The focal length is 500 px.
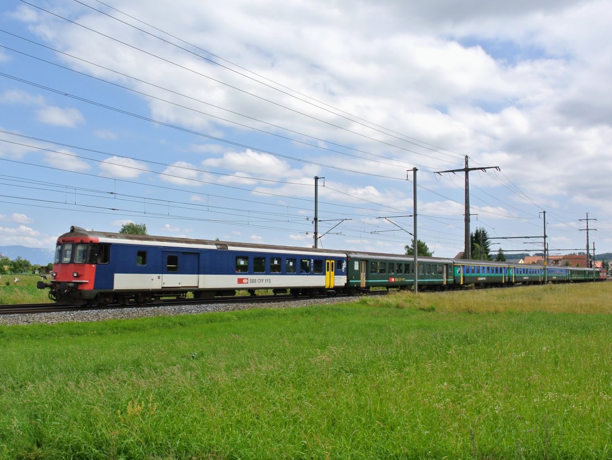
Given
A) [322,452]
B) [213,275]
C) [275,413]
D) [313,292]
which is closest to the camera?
[322,452]

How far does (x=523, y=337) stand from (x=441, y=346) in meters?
3.02

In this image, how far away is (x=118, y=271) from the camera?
2106 cm

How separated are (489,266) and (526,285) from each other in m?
8.94

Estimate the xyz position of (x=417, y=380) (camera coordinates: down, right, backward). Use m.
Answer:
(2.23, 1.66, -7.47)

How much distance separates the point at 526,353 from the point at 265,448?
7.01 m

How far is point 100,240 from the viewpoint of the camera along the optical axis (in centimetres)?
2052

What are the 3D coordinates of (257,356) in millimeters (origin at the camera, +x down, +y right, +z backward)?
(2598, -1002, -10321)

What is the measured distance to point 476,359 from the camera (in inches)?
359

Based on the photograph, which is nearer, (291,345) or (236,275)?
(291,345)

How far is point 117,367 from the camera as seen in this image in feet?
31.0

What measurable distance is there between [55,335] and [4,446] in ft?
36.0

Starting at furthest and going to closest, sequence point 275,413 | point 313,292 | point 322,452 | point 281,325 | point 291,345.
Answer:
point 313,292
point 281,325
point 291,345
point 275,413
point 322,452

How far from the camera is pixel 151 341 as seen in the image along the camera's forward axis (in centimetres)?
1382

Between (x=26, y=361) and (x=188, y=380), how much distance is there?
4.95 metres

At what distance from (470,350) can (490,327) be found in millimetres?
5509

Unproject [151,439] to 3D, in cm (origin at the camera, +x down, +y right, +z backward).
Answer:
(225, -167, -540)

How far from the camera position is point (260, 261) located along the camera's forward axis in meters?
27.6

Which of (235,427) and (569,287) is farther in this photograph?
(569,287)

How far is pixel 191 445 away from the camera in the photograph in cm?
523

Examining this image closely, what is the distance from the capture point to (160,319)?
18.2 metres

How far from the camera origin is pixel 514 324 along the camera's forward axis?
16.6 metres
